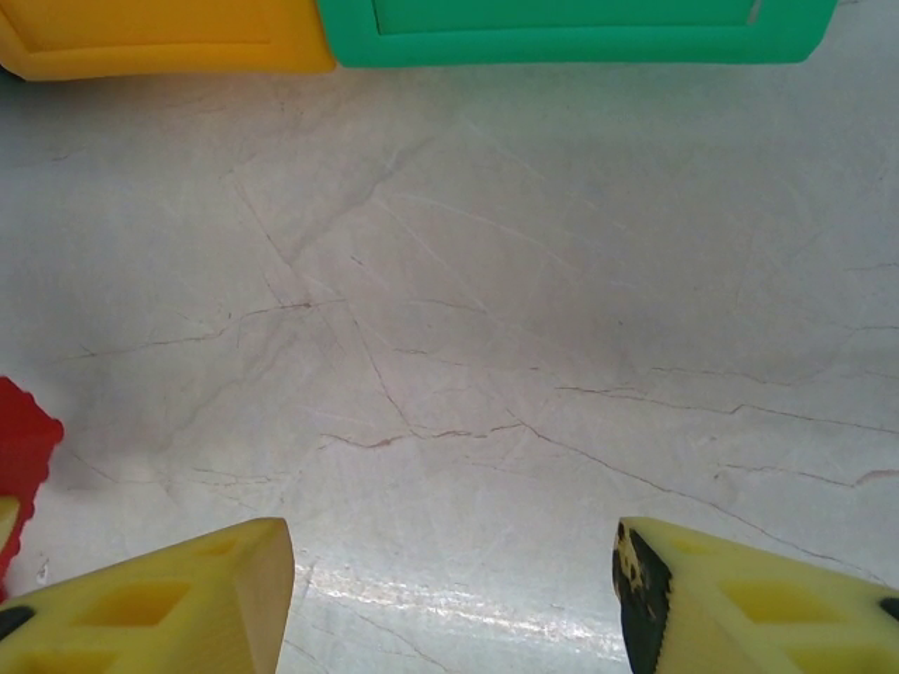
| sideways move to the red lego | 14.2 centimetres to the left |
| the red lego distance along gripper axis | 8.3 centimetres |
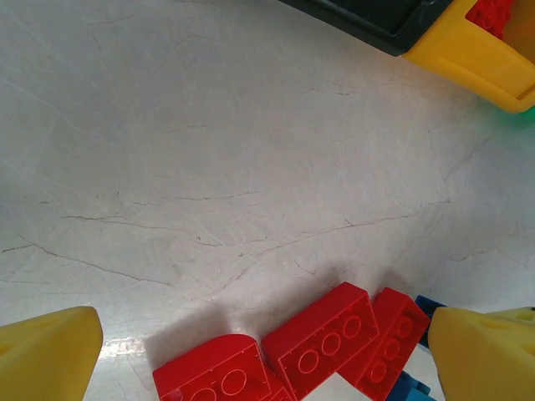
| sideways move to the long red lego seen at [320, 338] | 3.0 centimetres to the right |
| the long red lego seen at [320, 338] distance along gripper axis | 5.8 centimetres |
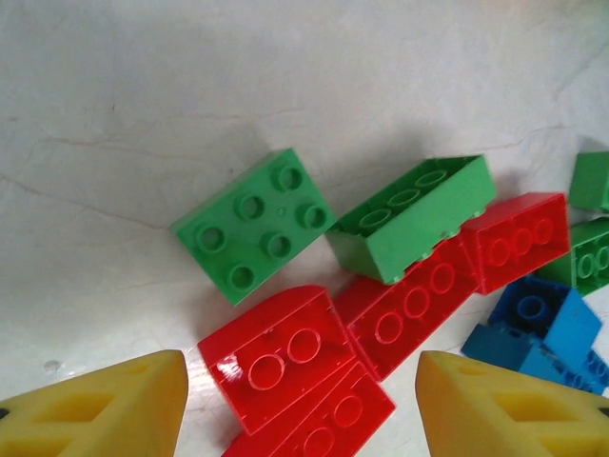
| sideways move to the square green brick seen at [588, 194] | 16.6 centimetres to the right |
| the blue lego seen at [548, 309] distance along gripper axis | 8.2 centimetres |
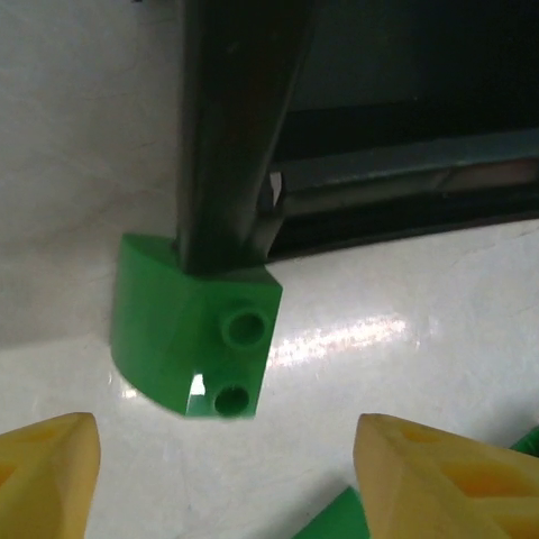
| sideways move to the curved green brick seen at [191, 337] | 0.7 centimetres to the left |
